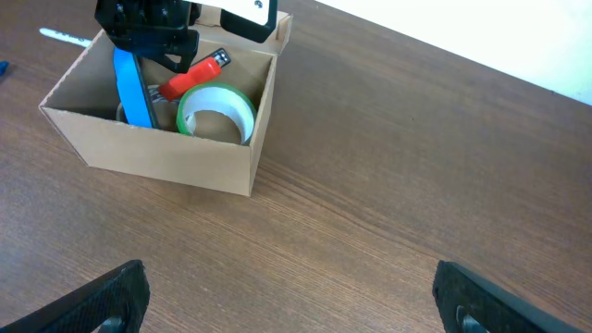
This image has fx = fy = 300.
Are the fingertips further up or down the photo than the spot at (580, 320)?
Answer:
up
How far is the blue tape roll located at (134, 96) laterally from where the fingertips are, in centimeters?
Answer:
16.6 cm to the left
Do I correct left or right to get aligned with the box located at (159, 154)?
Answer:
left
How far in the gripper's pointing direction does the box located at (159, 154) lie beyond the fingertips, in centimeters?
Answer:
20.3 cm
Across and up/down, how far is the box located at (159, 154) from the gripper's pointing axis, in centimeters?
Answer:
13.5 cm to the left, 4.2 cm down
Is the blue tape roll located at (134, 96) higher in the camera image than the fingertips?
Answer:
yes
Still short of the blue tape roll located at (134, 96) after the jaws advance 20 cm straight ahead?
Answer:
yes
